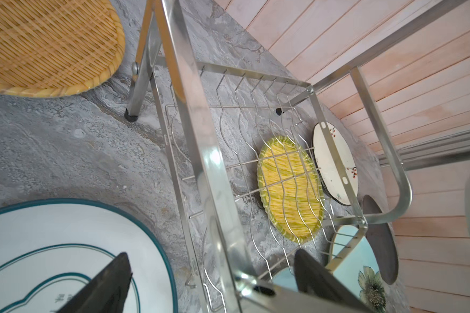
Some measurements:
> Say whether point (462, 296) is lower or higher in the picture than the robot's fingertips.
lower
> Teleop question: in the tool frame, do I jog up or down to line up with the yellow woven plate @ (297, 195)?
down
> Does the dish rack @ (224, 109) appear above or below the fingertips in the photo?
above
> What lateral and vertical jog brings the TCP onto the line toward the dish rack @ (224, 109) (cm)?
2.7 cm right; 1.9 cm up
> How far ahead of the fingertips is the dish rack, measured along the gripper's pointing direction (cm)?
25.4 cm
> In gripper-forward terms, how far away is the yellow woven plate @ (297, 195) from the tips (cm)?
20.8 cm
